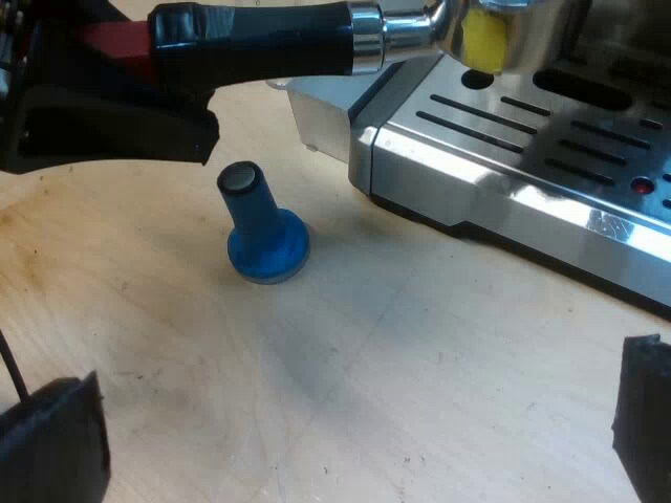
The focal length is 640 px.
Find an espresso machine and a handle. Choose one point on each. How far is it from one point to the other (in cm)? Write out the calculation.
Espresso machine: pixel (532, 146), depth ≈ 34.5 cm
Handle: pixel (211, 47), depth ≈ 23.1 cm
Gap across the image ≈ 14.9 cm
Depth gap = 34.5 − 23.1 = 11.4 cm
Distance = √(gap across the image² + depth gap²) = √(14.9² + 11.4²) = 18.8 cm
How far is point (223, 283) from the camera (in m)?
0.395
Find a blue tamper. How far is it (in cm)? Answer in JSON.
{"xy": [268, 240], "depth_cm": 37.5}
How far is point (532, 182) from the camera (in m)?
0.334
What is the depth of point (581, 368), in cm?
33.0
